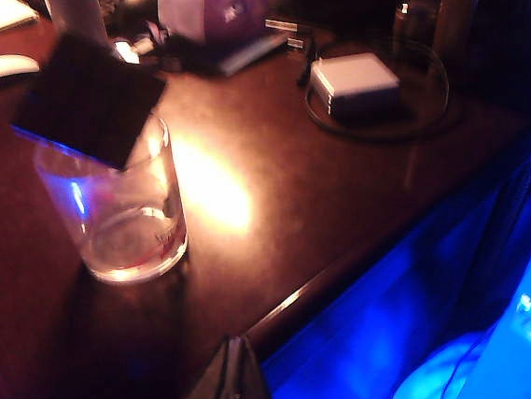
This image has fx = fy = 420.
Input: Under 30 centimetres from my fingertips to the white power adapter at pixel column 355, row 85? True or false?
Output: False.
Input: Lateral shift needed to align the end effector with the cup at pixel column 122, row 216 in cm?
Output: Left: 8.4 centimetres.
Input: Still short of the cup at pixel column 122, row 216 after the jaws advance 30 centimetres straight ahead? True or false?
Output: False.
